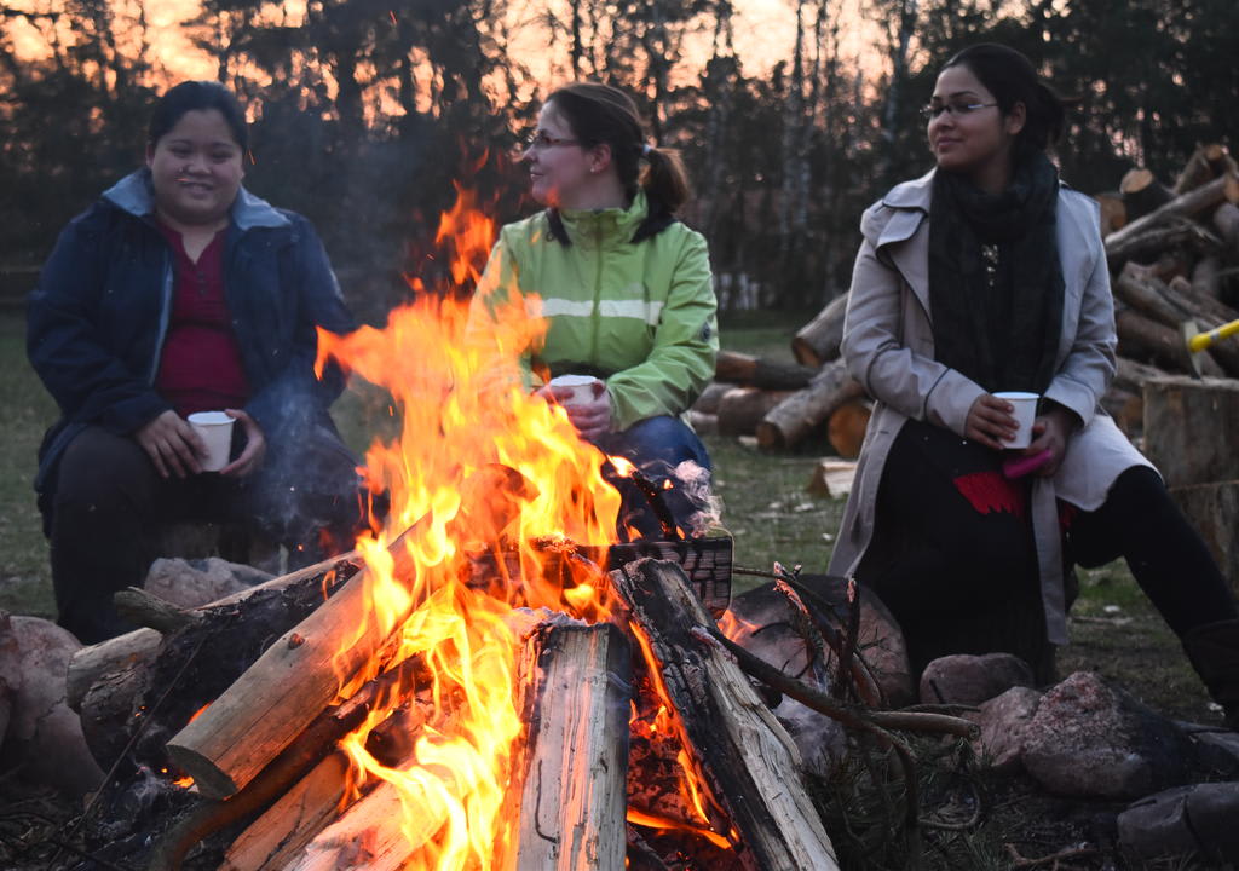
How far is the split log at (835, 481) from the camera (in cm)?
799.6
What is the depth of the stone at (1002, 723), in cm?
315.0
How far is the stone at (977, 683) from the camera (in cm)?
342.8
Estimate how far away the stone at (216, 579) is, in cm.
349.6
